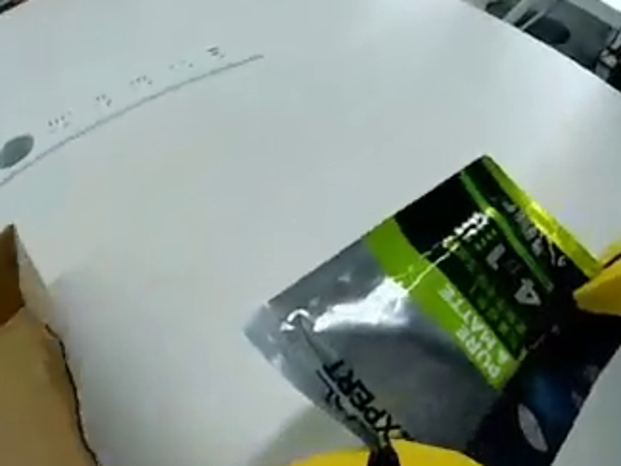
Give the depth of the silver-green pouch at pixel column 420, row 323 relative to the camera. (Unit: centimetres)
about 13.4 centimetres
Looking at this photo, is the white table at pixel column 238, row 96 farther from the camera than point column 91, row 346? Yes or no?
yes
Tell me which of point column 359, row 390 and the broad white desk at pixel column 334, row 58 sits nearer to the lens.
point column 359, row 390
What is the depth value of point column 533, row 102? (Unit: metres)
about 0.371 metres
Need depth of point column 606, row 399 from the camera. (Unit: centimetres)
about 16.9 centimetres
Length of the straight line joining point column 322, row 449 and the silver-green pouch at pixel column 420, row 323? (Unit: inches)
about 3.0 inches
